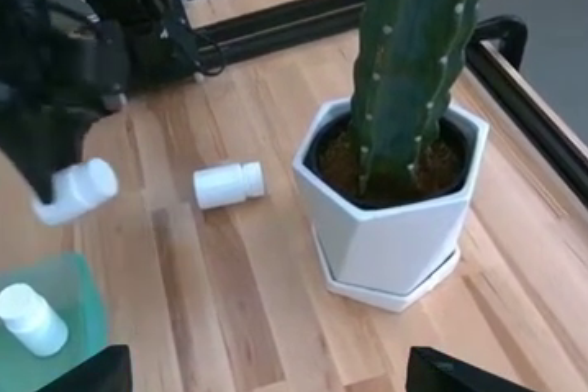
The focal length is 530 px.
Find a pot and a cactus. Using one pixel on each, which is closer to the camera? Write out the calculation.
Pot: pixel (387, 248), depth ≈ 39.5 cm
Cactus: pixel (420, 10), depth ≈ 28.3 cm
Comparison: 28.3 < 39.5
Answer: cactus
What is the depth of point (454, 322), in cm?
45.5
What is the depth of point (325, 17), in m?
0.713
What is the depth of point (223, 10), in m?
0.780
